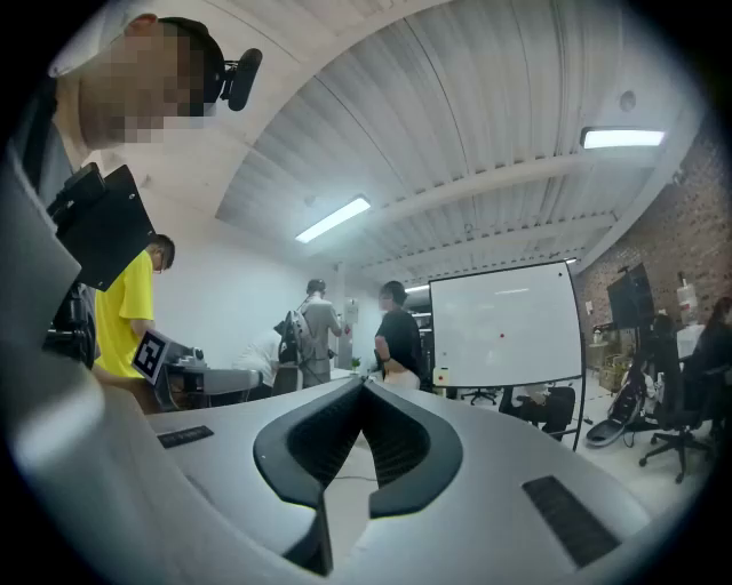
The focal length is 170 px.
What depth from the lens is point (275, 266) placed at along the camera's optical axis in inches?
168.52

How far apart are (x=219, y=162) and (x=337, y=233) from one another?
9.579 ft

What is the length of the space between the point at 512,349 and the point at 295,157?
4.02 meters

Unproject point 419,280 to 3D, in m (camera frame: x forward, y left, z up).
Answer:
(7.751, -2.667, 0.388)

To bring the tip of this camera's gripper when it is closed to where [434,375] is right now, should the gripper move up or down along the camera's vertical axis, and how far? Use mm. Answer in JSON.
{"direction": "down", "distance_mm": 953}

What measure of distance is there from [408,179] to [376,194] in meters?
0.69

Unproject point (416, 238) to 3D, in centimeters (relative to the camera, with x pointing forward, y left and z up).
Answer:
(458.4, -154.2, 141.2)

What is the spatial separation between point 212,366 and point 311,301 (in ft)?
9.18

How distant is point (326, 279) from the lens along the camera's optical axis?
574.1 centimetres

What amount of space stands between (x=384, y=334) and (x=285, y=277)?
3.53m

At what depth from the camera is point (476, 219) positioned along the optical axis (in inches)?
142.76

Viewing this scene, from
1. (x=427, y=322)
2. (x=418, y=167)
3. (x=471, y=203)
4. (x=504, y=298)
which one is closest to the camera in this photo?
(x=504, y=298)

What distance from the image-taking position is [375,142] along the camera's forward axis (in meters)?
2.10

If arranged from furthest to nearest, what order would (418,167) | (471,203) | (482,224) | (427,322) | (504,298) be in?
(427,322)
(482,224)
(471,203)
(418,167)
(504,298)

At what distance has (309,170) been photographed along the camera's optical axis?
259.5cm

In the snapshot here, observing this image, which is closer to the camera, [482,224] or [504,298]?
[504,298]

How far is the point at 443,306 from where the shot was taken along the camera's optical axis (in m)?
2.08

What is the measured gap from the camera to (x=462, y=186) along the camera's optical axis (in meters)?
2.52

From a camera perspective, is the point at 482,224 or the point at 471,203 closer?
the point at 471,203

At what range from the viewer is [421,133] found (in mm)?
1889

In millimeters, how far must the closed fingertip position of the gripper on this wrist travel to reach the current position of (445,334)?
2192

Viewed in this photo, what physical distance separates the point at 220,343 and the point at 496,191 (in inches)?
255.03

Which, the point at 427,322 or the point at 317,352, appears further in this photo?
the point at 427,322

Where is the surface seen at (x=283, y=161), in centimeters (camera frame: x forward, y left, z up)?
(236.6, 130.9, 213.3)

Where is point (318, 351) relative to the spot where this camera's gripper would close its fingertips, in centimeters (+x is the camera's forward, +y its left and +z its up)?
(196.5, 53.2, -73.4)

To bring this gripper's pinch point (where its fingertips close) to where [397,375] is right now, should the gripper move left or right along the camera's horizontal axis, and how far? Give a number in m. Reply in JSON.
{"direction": "right", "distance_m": 0.437}

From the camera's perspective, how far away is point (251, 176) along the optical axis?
2552 millimetres
